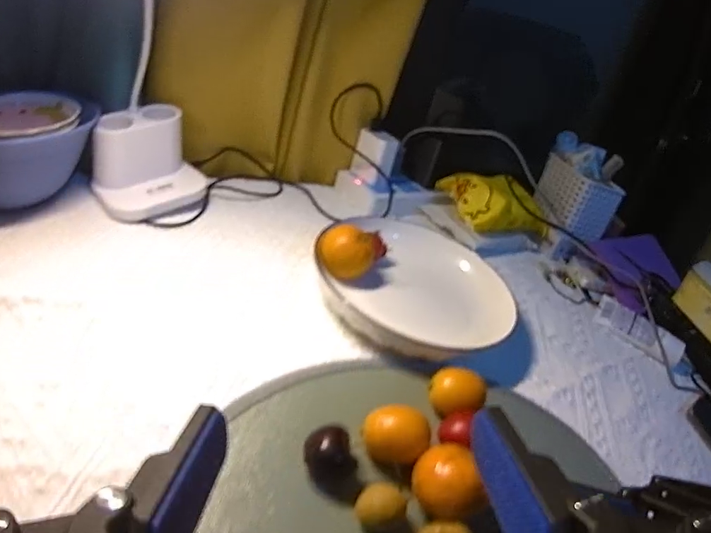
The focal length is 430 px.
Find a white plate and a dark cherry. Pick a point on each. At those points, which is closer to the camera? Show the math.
White plate: pixel (434, 303), depth ≈ 36.7 cm
Dark cherry: pixel (328, 456), depth ≈ 20.1 cm
Comparison: 20.1 < 36.7
Closer: dark cherry
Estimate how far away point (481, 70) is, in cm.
55.5
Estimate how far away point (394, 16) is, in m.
0.37
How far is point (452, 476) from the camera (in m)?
0.19
